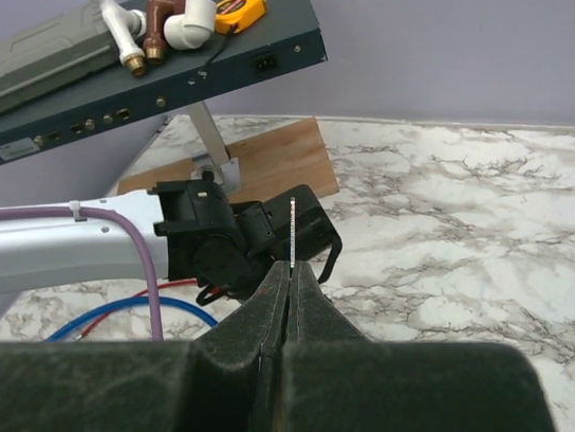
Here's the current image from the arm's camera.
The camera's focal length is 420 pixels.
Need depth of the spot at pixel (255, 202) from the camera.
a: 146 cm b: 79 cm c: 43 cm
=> c
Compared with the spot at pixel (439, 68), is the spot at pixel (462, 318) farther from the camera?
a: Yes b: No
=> b
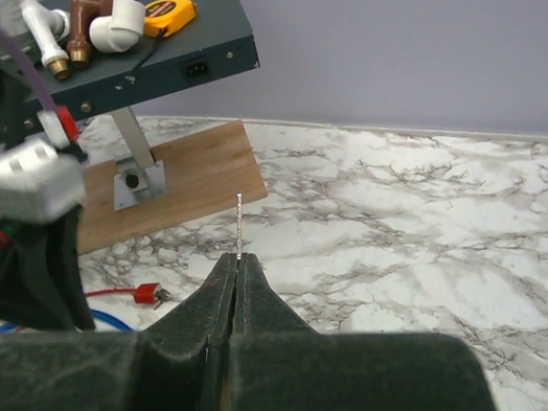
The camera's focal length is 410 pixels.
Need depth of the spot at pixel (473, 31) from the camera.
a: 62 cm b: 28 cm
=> a
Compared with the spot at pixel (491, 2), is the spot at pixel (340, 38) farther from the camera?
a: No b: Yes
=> b
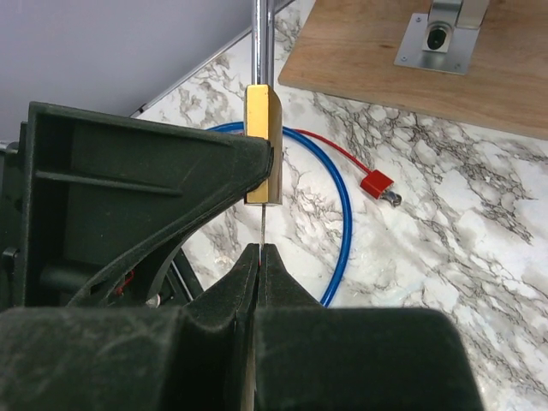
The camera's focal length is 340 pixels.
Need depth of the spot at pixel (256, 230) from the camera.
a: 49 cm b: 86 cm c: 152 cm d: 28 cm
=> a
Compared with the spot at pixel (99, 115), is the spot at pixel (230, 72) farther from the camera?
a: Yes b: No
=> a
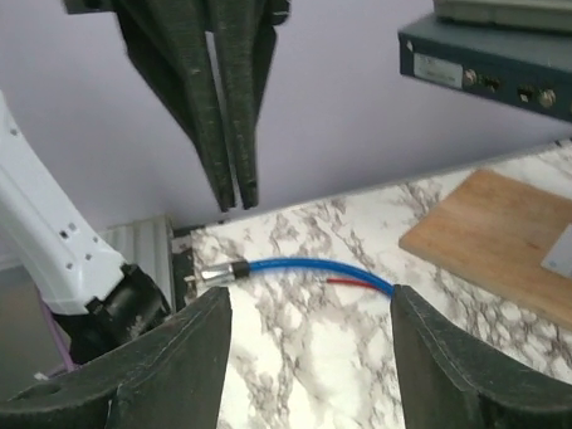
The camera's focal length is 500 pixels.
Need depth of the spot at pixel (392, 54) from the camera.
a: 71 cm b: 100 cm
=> a
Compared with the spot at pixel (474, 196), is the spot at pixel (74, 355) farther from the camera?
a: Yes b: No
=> b
